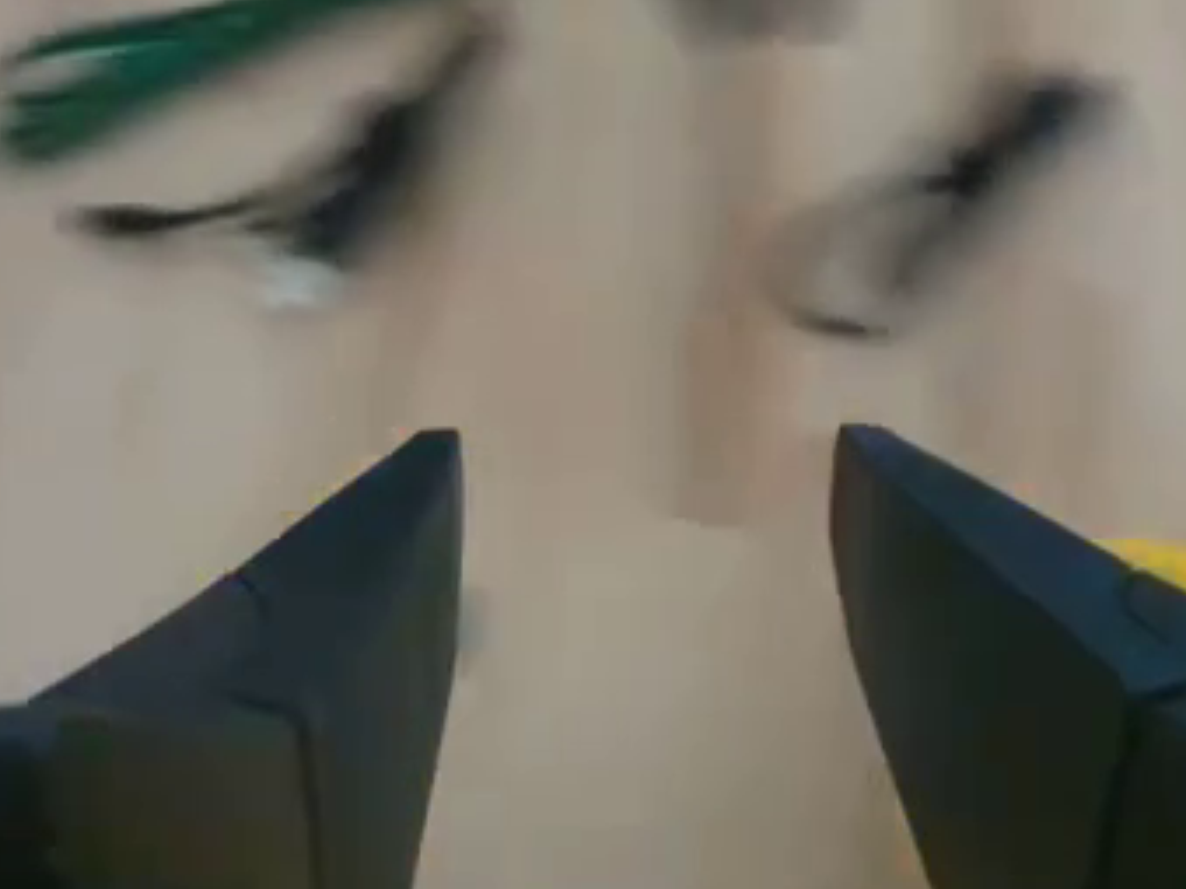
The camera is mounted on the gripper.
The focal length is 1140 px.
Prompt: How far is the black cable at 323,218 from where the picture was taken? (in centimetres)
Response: 29.5

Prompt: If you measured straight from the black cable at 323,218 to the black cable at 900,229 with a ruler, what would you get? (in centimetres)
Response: 15.3

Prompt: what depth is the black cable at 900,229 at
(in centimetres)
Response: 30.5

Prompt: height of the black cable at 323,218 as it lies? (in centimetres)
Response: 2.0

